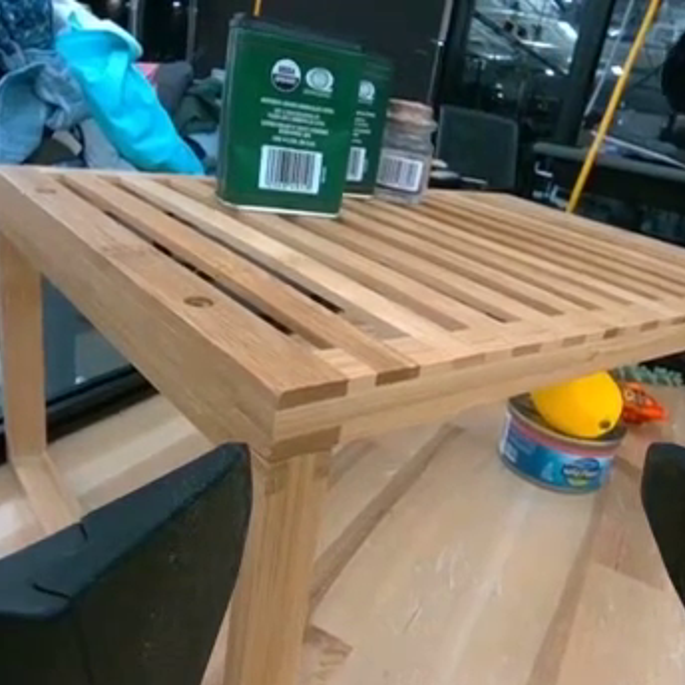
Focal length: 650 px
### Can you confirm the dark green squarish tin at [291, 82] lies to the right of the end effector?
No.

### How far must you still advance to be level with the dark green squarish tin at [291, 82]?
215 millimeters.

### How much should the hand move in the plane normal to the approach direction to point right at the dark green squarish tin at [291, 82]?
Left: 50 millimeters, up: 76 millimeters.

